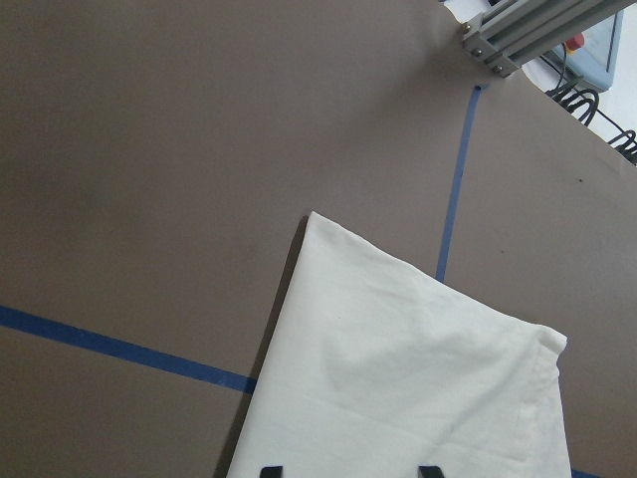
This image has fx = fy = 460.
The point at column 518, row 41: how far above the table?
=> Around 5 cm.
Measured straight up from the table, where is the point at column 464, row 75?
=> Around 0 cm.
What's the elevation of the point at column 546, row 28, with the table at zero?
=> Around 7 cm.
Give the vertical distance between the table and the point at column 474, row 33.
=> Around 2 cm.
